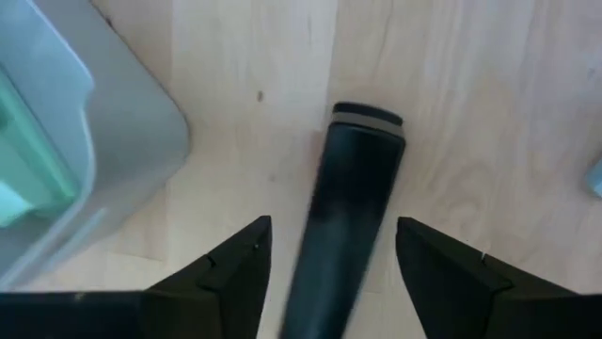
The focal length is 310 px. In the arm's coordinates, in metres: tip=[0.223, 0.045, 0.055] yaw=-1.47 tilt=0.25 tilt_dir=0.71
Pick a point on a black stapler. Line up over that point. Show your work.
Black stapler: at (345, 212)
Spot straight below the gripper: (336, 202)
Error right in the picture ≈ 0.005 m
Error up in the picture ≈ -0.004 m
Picture right, in the arm's axes = (cos(yaw), sin(yaw)) = (cos(-1.47), sin(-1.47)) = (0.101, -0.995)
Picture up, in the arm's axes = (-sin(yaw), cos(yaw)) = (0.995, 0.101)
Move = error right × picture right + error up × picture up = 0.005 × (0.101, -0.995) + (-0.004) × (0.995, 0.101) = (-0.003, -0.005) m
Target = tip + move = (0.223, 0.045) + (-0.003, -0.005) = (0.220, 0.040) m
Distance to move = √((-0.003)² + (-0.005)²) = 0.006 m
Lined up already (within 0.02 m)? 0.006 < 0.02, so yes
